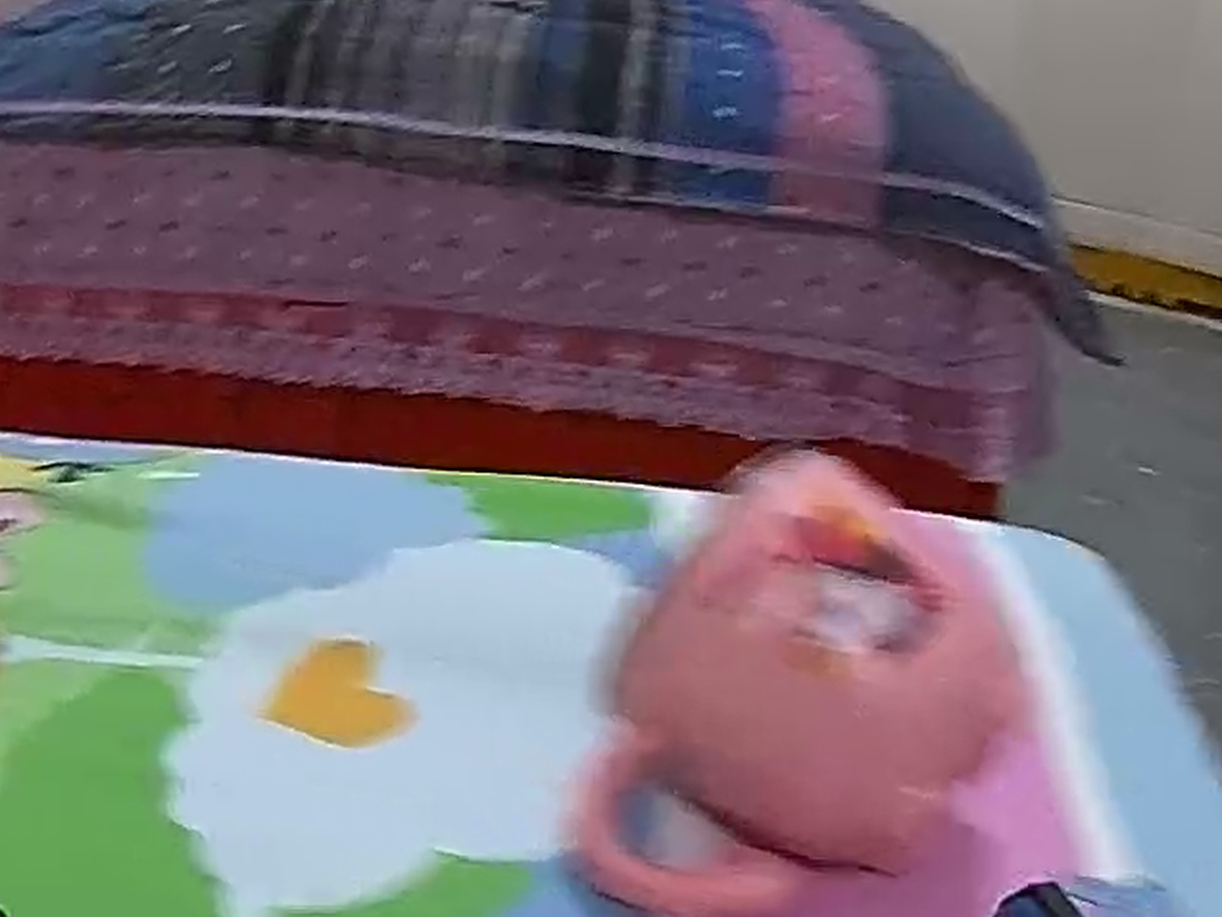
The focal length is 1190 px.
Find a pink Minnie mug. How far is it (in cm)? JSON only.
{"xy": [815, 669], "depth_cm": 22.3}
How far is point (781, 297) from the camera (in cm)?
94.1
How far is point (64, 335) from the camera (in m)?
1.053
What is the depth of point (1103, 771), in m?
0.277
